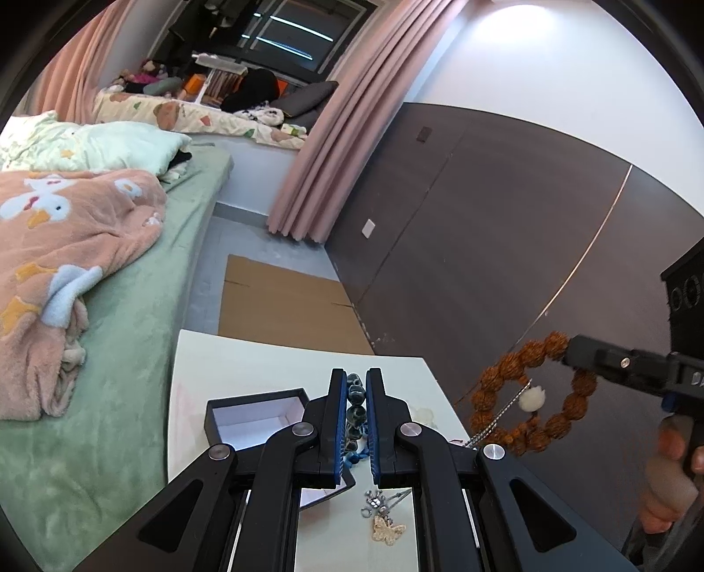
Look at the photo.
Q1. Can you tell me which is farther away, the spot at (416, 238) or the spot at (155, 491)?
A1. It's the spot at (416, 238).

Q2. Tell me the distance from the viewpoint to the spot at (455, 284). Roughly is fine.
A2. Maybe 92 centimetres.

Q3. Is the spot at (186, 358) set back farther from the camera than the spot at (489, 316)? Reply YES or NO.
A3. NO

Q4. Which of the two, the spot at (429, 223) or the spot at (170, 373), is further from the camera?
A4. The spot at (429, 223) is the more distant one.

Q5. I need the actual distance from the spot at (455, 284) to the spot at (429, 223), not the on-screen one. Roughly is fine.
A5. Straight line: 32 centimetres.

Q6. What is the Euclidean distance between the spot at (416, 238) and the spot at (186, 358)? Roughly is fine.
A6. Best guess: 104 centimetres.

